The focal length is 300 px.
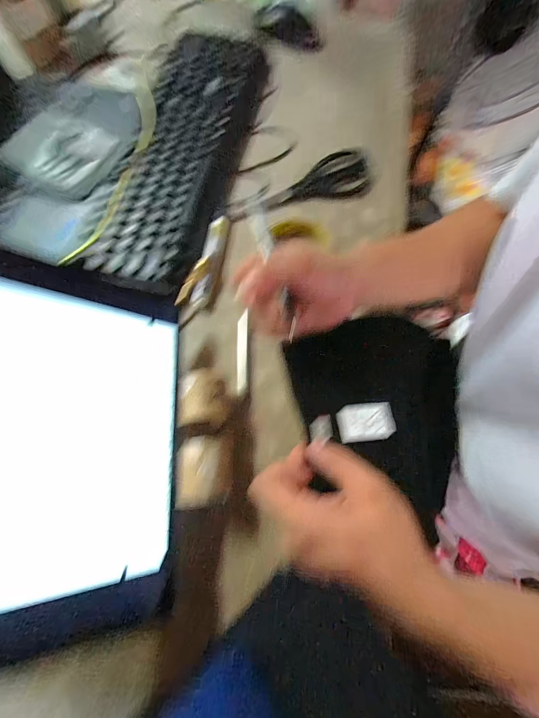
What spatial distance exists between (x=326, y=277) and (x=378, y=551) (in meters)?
0.187

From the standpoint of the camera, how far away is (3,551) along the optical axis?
7.18 inches

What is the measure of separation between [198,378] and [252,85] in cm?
46.3

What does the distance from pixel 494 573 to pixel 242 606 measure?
0.357m

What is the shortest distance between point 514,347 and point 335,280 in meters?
0.156

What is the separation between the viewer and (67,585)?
7.09 inches

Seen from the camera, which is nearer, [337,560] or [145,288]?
[337,560]

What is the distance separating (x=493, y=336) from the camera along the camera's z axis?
0.863 feet

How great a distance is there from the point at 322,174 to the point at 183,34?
1.117 feet

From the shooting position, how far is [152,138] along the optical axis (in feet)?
1.243

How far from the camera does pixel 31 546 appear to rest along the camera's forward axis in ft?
0.623

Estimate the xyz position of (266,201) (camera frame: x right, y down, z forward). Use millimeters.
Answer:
(-4, -200, 379)

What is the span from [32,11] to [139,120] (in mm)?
280

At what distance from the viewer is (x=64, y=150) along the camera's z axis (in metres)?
0.404

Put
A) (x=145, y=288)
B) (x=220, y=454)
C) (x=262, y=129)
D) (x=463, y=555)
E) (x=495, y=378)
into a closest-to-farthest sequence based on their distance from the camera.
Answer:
(x=220, y=454), (x=495, y=378), (x=145, y=288), (x=463, y=555), (x=262, y=129)

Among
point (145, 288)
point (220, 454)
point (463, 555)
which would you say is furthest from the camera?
point (463, 555)

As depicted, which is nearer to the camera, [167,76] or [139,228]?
[139,228]

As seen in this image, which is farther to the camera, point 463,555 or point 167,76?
point 167,76

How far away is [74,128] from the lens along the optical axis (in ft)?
1.364

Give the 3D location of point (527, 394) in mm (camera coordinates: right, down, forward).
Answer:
(203, 28, 234)

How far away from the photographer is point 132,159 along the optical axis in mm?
365

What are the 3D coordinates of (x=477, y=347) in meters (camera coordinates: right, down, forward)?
(0.201, -0.011, 0.287)

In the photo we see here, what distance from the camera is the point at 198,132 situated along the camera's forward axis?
384 mm
